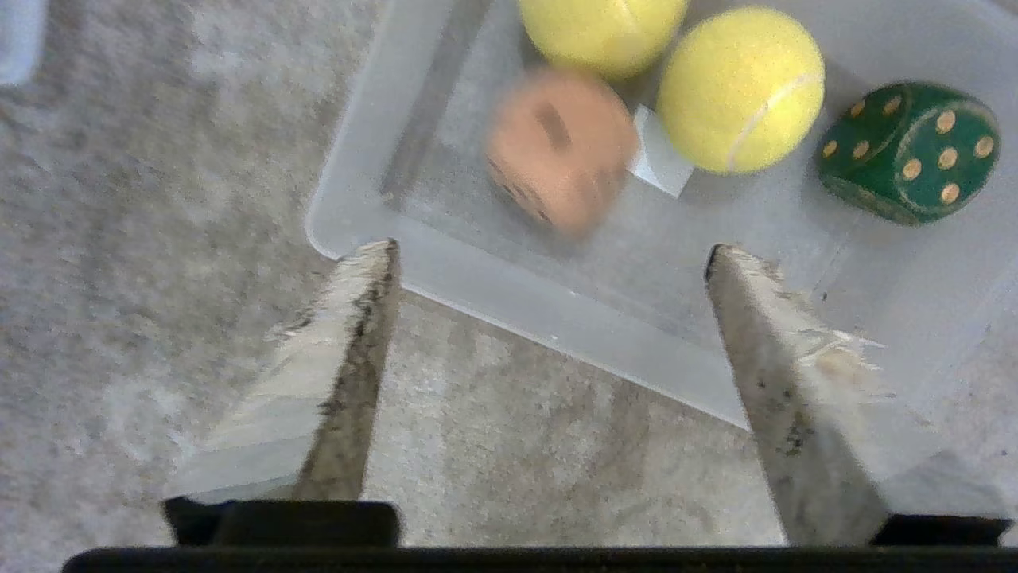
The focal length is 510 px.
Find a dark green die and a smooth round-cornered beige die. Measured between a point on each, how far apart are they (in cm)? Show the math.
Dark green die: at (910, 148), depth ≈ 23.0 cm
Smooth round-cornered beige die: at (563, 140), depth ≈ 22.3 cm
Difference in the image plane ≈ 16.0 cm
Depth difference = 23.0 - 22.3 = 0.7 cm
Straight-line distance = sqrt(difference in the image plane^2 + depth difference^2) = sqrt(16.0^2 + 0.7^2) = 16.0 cm
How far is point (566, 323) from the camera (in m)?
0.256
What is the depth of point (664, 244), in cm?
29.1
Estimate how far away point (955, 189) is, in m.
0.236
